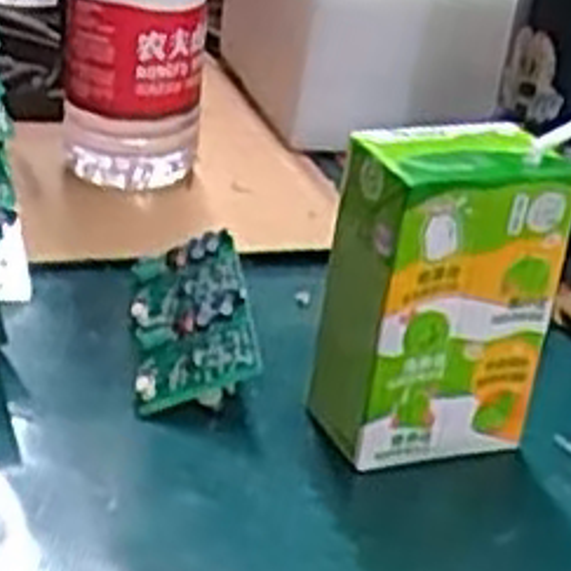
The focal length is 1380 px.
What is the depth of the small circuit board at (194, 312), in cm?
52.4
